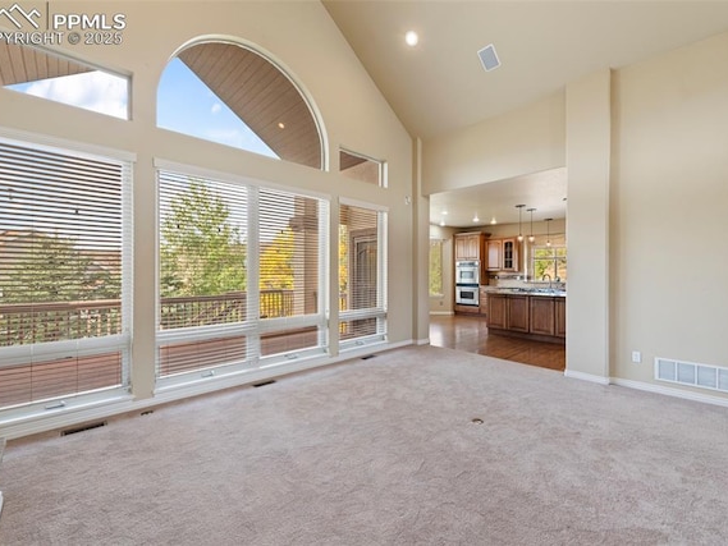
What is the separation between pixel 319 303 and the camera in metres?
4.75

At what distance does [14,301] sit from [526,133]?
18.7 feet

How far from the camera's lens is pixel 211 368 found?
3.82 meters

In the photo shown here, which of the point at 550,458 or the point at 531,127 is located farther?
the point at 531,127

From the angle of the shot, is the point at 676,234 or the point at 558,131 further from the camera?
the point at 558,131

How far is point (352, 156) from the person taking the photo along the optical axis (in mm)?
5199

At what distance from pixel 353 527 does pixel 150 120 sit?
146 inches

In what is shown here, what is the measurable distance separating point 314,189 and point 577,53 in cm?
346

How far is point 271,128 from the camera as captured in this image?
14.2ft

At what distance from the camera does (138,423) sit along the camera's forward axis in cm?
296

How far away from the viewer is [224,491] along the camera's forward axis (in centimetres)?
203

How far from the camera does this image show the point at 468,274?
10.6 metres

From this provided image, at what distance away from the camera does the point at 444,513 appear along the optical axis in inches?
71.0

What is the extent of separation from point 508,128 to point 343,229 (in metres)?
2.76

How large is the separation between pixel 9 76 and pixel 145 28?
115 centimetres

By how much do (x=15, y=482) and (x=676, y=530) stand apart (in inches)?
143

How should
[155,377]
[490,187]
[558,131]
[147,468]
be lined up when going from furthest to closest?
[490,187]
[558,131]
[155,377]
[147,468]

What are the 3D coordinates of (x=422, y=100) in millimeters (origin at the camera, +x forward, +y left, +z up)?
(5280, -912, 2647)

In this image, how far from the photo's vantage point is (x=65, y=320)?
9.70ft

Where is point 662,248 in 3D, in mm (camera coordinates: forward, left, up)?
(3589, -3182, 260)

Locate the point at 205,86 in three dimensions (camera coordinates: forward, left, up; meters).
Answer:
(3.84, 1.72, 2.04)

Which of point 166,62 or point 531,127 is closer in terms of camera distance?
point 166,62

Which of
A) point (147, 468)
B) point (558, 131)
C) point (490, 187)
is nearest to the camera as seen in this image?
point (147, 468)
